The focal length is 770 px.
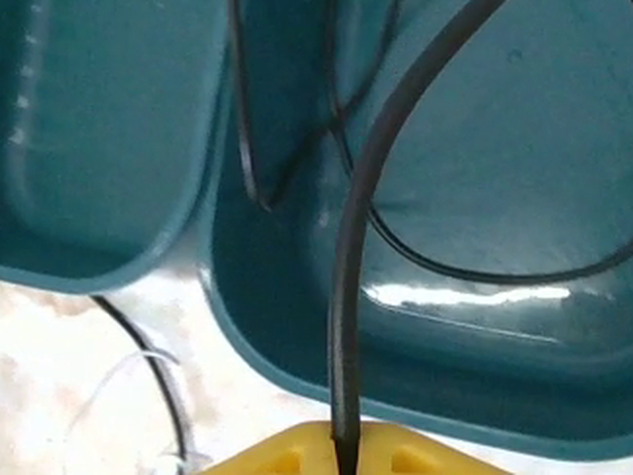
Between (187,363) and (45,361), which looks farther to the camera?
(45,361)

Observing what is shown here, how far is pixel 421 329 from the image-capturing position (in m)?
0.282

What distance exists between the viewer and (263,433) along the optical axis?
1.017ft

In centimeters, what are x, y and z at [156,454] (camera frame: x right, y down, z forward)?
(-6.6, 9.0, 32.9)

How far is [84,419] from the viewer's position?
34.5 cm

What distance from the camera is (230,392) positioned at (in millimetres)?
317

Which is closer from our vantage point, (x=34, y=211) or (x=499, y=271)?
(x=499, y=271)

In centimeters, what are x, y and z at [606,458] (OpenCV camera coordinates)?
(7.4, 5.6, 19.8)

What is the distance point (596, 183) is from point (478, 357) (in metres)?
0.073

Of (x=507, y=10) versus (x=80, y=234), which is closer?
(x=507, y=10)

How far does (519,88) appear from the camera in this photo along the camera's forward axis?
0.892 feet

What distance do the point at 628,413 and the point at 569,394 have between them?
31 mm

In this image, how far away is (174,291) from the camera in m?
0.329

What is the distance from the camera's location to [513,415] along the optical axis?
0.224 m

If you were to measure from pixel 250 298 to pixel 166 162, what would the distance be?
98 mm

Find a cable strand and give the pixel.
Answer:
(343,343)

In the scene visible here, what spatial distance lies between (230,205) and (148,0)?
0.133 m

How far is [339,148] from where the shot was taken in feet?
0.974

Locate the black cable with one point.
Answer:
(374, 168)
